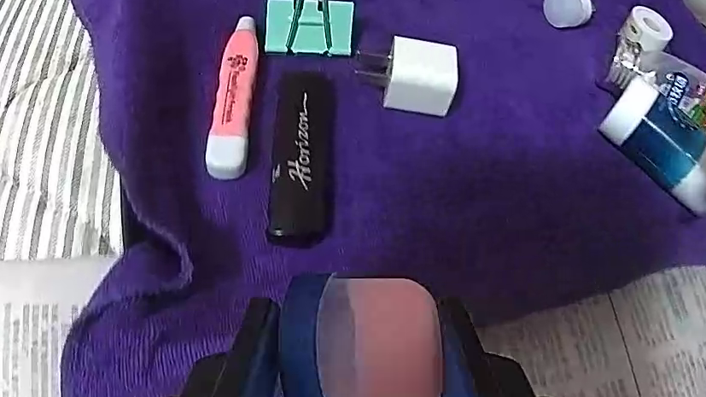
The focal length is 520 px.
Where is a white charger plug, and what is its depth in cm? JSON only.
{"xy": [419, 78], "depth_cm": 21.7}
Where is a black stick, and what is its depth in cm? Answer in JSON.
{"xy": [303, 159], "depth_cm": 20.2}
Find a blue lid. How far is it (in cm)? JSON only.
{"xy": [301, 353], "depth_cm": 10.3}
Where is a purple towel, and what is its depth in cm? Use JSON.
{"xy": [474, 133], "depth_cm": 23.5}
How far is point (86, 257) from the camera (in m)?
0.18
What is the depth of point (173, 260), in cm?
15.8
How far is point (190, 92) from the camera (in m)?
0.22
